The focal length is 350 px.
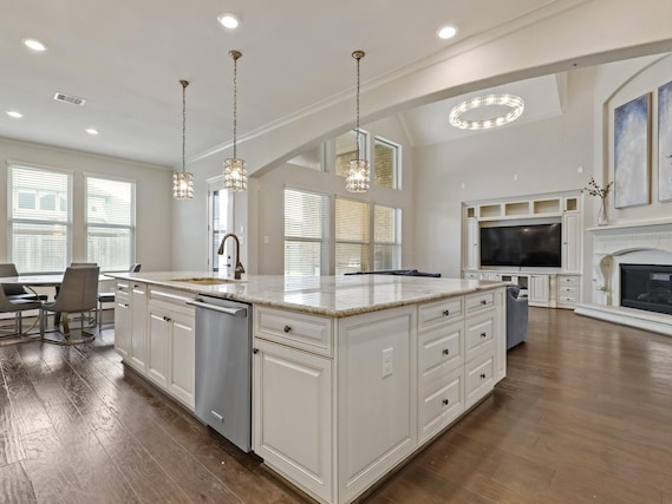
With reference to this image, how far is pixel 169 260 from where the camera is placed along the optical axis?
729 cm

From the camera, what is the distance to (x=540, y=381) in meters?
3.09

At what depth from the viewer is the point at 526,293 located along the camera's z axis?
7.58 metres

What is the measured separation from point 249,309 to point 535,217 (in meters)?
7.61

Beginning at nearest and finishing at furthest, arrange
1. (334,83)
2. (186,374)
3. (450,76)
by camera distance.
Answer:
(186,374) < (450,76) < (334,83)

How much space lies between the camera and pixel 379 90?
3.83 metres

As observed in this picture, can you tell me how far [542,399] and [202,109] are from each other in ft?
15.5

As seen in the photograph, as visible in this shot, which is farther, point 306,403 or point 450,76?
point 450,76

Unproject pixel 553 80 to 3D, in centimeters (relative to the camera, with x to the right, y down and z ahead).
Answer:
(401, -317, 675)

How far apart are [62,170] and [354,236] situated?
559 centimetres

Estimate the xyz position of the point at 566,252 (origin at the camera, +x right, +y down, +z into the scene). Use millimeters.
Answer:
(4575, 2, 7271)

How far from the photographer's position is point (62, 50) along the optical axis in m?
3.08

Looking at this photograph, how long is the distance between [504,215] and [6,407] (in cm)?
849

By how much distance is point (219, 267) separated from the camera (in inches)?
246

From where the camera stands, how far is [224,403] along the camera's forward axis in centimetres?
195

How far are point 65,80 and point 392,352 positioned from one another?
14.2ft

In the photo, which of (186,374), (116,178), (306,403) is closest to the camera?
(306,403)

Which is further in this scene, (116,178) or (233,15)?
(116,178)

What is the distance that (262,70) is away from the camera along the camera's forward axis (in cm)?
357

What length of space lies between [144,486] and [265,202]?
4.64 meters

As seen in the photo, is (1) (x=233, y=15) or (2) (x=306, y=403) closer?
(2) (x=306, y=403)

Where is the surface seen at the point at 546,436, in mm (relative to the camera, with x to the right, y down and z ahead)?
(1257, 1106, 2183)

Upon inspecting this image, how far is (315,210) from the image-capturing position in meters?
6.99
